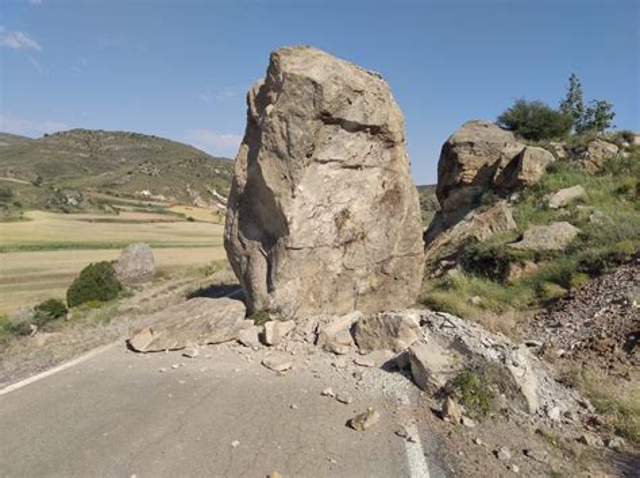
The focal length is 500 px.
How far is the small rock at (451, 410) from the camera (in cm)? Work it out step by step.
Endpoints: (451, 396), (451, 423)
Real size ~ 30.2 cm
Size in pixels = 423 - 396 = 27 px
Distance from the camera = focal length * real size / size in pixels = 500 * 30.2 / 27 = 559.3 cm
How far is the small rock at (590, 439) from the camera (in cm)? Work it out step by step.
Endpoints: (578, 437), (604, 445)
Real size ~ 28.3 cm
Size in pixels = sqrt((604 - 578)**2 + (445 - 437)**2) = 27 px
Distance from the camera = focal length * real size / size in pixels = 500 * 28.3 / 27 = 524.1 cm
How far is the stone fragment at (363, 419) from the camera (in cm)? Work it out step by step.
Endpoints: (350, 428), (378, 411)
Real size ~ 35.9 cm
Size in pixels = sqrt((378 - 350)**2 + (428 - 411)**2) = 33 px
Distance from the camera = focal length * real size / size in pixels = 500 * 35.9 / 33 = 543.9 cm
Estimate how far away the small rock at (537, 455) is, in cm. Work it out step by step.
Endpoints: (523, 451), (548, 457)
Real size ~ 26.2 cm
Size in pixels = sqrt((548 - 523)**2 + (457 - 451)**2) = 26 px
Distance from the camera = focal length * real size / size in pixels = 500 * 26.2 / 26 = 503.8 cm
